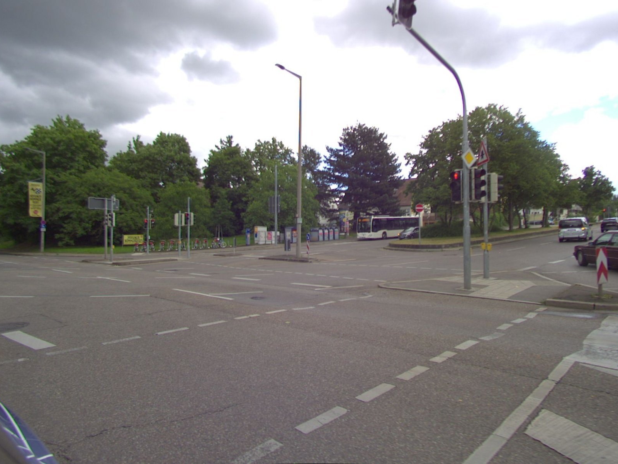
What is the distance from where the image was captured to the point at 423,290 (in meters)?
9.31

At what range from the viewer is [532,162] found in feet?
98.5

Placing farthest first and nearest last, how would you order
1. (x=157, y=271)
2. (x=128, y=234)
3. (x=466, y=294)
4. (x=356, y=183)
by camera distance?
(x=356, y=183) → (x=128, y=234) → (x=157, y=271) → (x=466, y=294)

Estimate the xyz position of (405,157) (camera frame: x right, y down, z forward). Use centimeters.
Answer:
(1021, -764, 4024)

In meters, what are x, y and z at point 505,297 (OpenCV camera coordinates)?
(4.29, 1.39, 8.32)

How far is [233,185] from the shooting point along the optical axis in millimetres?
58391

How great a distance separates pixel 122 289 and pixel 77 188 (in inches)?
1606

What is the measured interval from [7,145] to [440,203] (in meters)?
57.7

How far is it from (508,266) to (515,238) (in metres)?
23.7

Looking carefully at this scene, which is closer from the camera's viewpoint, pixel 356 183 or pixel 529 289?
pixel 529 289

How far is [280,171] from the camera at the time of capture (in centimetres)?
4877

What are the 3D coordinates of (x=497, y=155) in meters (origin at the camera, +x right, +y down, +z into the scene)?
(15.82, -6.20, 31.81)

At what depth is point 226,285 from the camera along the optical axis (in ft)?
36.1

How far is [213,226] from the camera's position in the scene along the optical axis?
2262 inches

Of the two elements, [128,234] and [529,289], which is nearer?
[529,289]

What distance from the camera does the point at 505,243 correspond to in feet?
96.1

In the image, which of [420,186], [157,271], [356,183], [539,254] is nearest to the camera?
[157,271]

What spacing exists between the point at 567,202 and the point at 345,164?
44.3 meters

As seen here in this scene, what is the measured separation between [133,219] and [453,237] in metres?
36.1

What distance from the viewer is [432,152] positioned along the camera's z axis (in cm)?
3733

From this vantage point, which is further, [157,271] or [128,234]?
[128,234]

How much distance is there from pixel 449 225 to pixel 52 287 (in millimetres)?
35196

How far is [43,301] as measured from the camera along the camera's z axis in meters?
8.64
